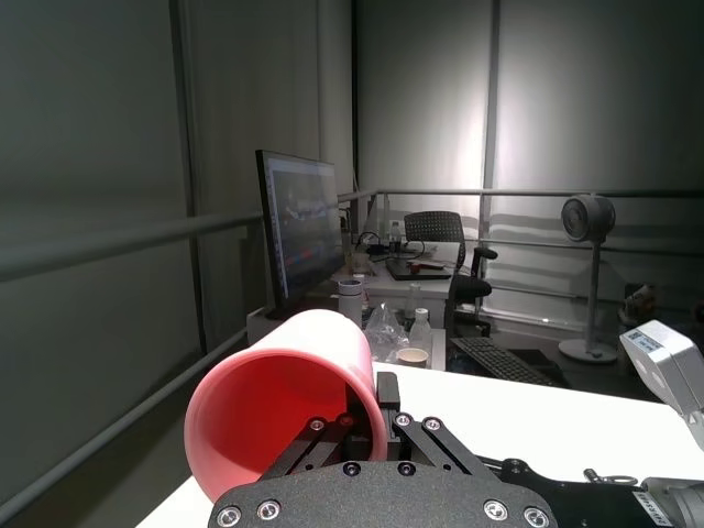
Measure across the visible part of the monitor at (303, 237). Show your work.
True size: about 37.1 cm
Endpoints: (294, 157), (310, 289)
Size in pixels = sqrt((310 - 294)^2 + (289 - 157)^2) = 133 px
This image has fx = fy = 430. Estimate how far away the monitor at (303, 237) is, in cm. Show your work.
Depth = focal length * true size / size in pixels = 430 * 37.1 / 133 = 119.9 cm
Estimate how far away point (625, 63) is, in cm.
254.9
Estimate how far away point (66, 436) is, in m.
0.879
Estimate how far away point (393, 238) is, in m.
2.433
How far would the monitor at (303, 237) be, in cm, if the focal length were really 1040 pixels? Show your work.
Depth = focal length * true size / size in pixels = 1040 * 37.1 / 133 = 290.1 cm
